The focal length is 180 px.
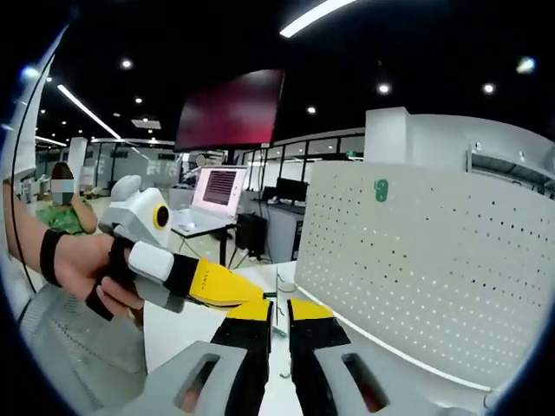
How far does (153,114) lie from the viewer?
3.419 metres

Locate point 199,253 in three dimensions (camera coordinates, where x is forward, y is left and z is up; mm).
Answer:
(2415, 1153, -559)

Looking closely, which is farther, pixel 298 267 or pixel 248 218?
pixel 248 218

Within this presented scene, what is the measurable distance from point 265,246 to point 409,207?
2.522 metres

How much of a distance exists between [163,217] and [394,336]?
1.467 feet

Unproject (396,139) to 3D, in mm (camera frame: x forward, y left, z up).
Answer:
(2063, -1651, 1061)

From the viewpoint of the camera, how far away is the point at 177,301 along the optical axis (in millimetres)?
111

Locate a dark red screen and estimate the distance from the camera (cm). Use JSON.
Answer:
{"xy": [231, 108], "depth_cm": 63.8}

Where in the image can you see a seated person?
(62,208)

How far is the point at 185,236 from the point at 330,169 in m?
0.486

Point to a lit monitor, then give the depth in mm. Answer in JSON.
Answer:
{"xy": [219, 188], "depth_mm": 812}

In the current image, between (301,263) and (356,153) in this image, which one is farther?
(356,153)

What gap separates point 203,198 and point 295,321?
0.880 meters

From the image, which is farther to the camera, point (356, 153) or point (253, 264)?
point (356, 153)

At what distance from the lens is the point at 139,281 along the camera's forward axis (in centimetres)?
10.0

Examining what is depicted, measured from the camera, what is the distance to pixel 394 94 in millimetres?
2017

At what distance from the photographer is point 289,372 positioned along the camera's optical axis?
0.725 ft

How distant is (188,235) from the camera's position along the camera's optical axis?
54.8 centimetres

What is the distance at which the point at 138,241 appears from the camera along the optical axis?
106 millimetres

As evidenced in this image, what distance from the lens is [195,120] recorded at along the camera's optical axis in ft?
2.377
